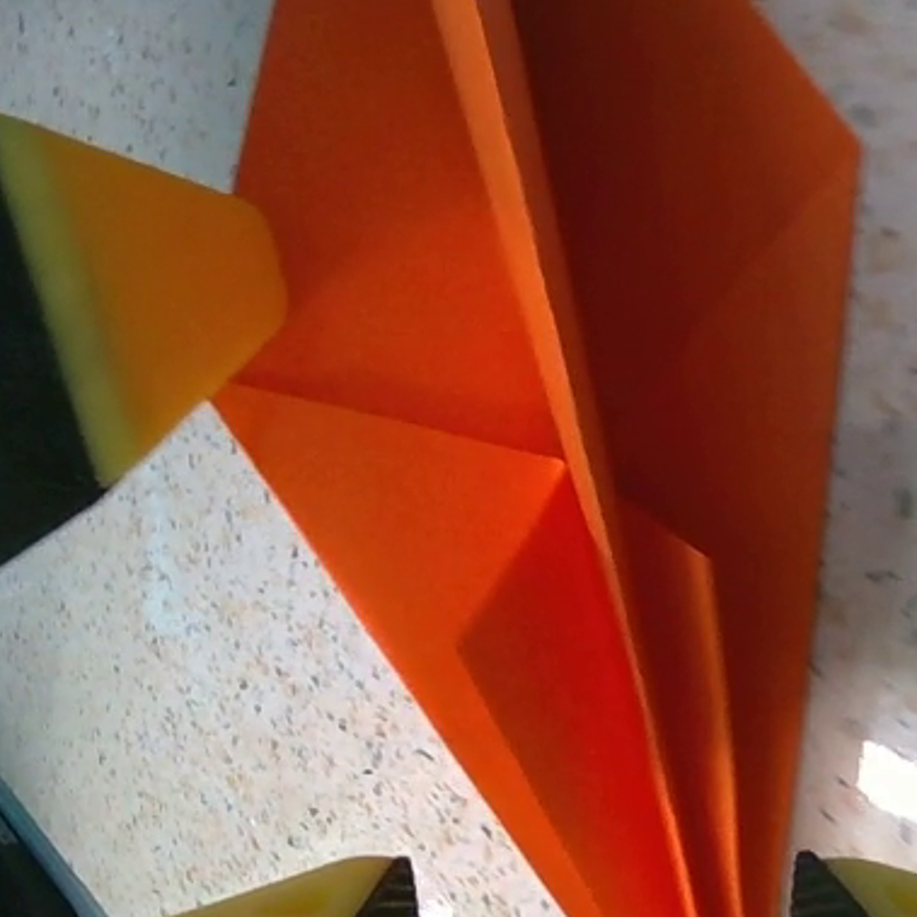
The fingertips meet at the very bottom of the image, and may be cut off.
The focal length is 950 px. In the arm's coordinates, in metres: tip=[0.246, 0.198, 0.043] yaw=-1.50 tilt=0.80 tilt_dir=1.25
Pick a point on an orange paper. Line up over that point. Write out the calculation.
Orange paper: pixel (552, 189)
Where the gripper would land: (764, 810)
Offset right in the image: about -0.031 m
Offset up in the image: about 0.074 m
Image right, in the arm's axes = (cos(yaw), sin(yaw)) = (cos(-1.50), sin(-1.50)) = (0.071, -0.997)
Image up, in the arm's axes = (-sin(yaw), cos(yaw)) = (0.997, 0.071)
Move = offset right * image right + offset up * image up = -0.031 * (0.071, -0.997) + 0.074 * (0.997, 0.071) = (0.072, 0.036) m
Target = tip + move = (0.246, 0.198) + (0.072, 0.036) = (0.318, 0.234) m
Distance to move = sqrt(0.072^2 + 0.036^2) = 0.080 m
Already lined up (within 0.02 m)? 0.080 >= 0.02, so no
